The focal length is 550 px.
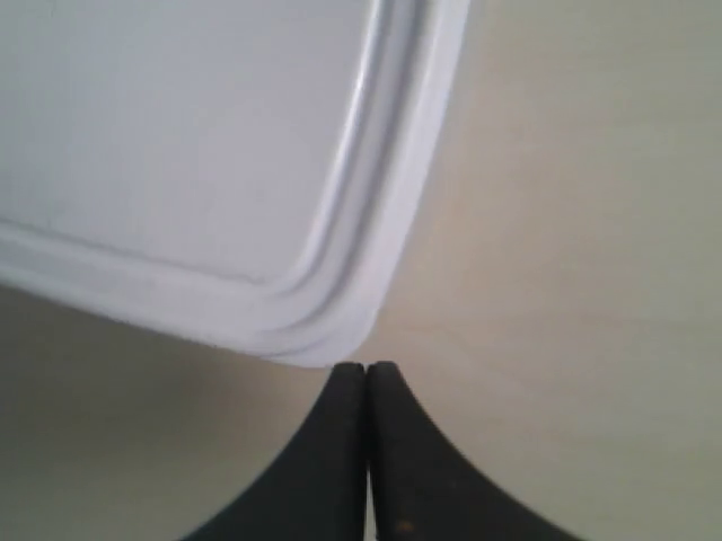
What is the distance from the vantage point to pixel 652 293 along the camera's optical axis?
151mm

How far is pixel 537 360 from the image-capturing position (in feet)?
0.53

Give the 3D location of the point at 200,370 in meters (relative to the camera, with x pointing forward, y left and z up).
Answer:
(0.196, 0.056, -0.042)

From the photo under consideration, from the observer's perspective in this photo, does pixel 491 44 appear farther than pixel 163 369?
No

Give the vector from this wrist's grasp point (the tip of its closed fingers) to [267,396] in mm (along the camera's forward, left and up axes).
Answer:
(66, 32, -15)

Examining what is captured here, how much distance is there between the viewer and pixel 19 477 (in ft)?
0.74

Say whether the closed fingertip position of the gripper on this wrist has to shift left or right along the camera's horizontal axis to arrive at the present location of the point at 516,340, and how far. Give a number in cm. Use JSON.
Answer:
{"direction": "right", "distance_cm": 4.4}

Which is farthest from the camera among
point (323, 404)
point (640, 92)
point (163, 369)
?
point (163, 369)

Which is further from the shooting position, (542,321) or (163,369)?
(163,369)

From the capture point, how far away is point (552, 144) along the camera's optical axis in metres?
0.16

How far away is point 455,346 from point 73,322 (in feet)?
0.48

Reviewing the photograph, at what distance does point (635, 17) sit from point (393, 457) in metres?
0.14

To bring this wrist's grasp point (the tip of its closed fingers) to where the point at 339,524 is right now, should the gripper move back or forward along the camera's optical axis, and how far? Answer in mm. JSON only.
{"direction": "back", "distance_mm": 57}

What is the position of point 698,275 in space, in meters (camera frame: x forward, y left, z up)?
(0.148, -0.089, -0.007)

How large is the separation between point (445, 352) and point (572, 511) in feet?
0.18

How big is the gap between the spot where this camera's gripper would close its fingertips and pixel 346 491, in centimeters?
4.9

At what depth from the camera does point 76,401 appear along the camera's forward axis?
217mm

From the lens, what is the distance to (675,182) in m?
0.15

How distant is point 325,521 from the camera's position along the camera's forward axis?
64 mm

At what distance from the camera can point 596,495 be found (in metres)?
0.16

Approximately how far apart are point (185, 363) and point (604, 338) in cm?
13.7

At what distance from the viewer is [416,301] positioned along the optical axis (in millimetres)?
174

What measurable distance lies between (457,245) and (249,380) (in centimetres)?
8.3

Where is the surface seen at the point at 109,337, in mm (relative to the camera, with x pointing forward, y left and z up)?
(211, 94, -33)

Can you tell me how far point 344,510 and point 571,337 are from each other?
0.11 m

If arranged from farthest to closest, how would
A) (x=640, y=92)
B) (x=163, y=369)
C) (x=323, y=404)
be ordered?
1. (x=163, y=369)
2. (x=640, y=92)
3. (x=323, y=404)

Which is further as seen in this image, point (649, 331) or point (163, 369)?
point (163, 369)
